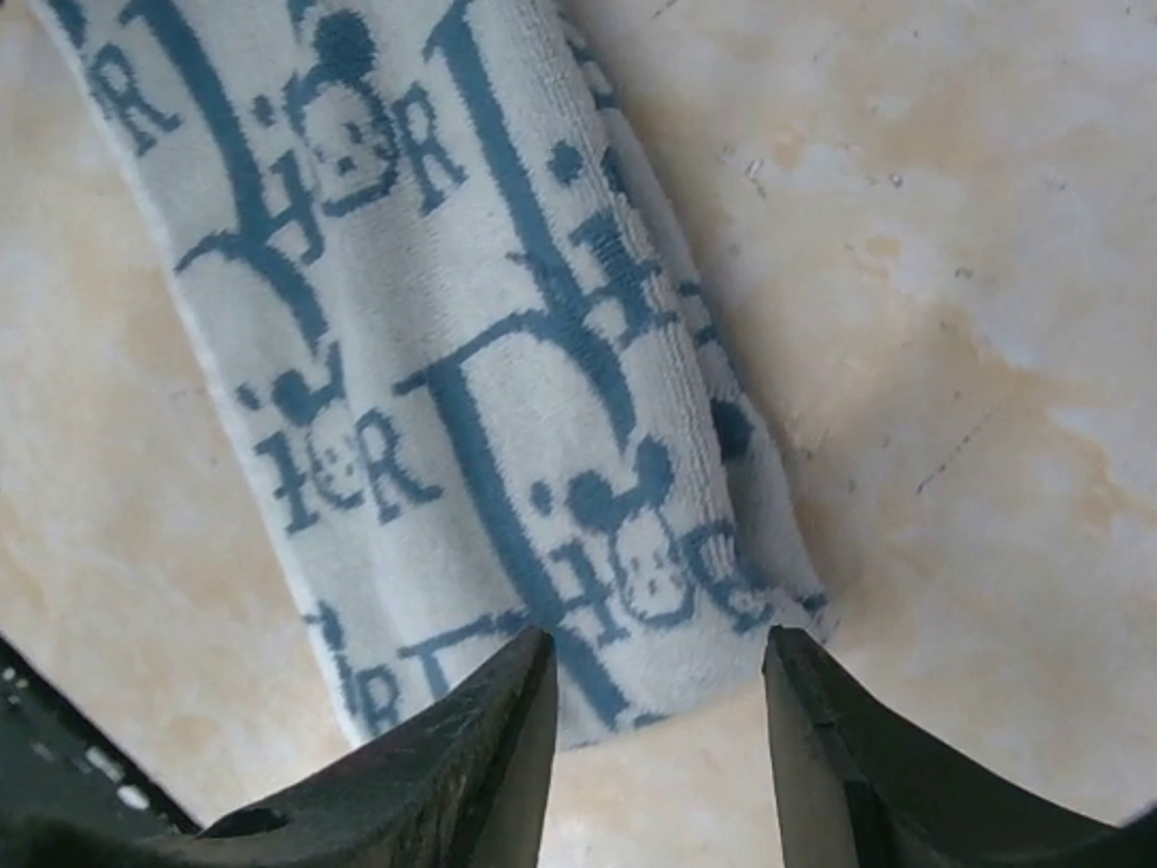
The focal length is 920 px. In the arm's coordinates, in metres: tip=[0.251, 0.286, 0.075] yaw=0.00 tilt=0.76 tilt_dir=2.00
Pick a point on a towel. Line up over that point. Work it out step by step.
Towel: pixel (498, 430)
Spot straight below the gripper: (740, 585)
Offset right in the image ≈ -0.056 m
Offset up in the image ≈ 0.029 m
Image right, in the arm's axes = (cos(yaw), sin(yaw)) = (cos(0.00), sin(0.00)) = (1.000, 0.000)
Image up, in the arm's axes = (-sin(yaw), cos(yaw)) = (0.000, 1.000)
Move = offset right * image right + offset up * image up = -0.056 * (1.000, 0.000) + 0.029 * (0.000, 1.000) = (-0.056, 0.029) m
Target = tip + move = (0.251, 0.286) + (-0.056, 0.029) = (0.195, 0.315) m
Length of the move = sqrt((-0.056)^2 + 0.029^2) = 0.063 m
Lined up to begin with (within 0.02 m)? 0.063 >= 0.02, so no
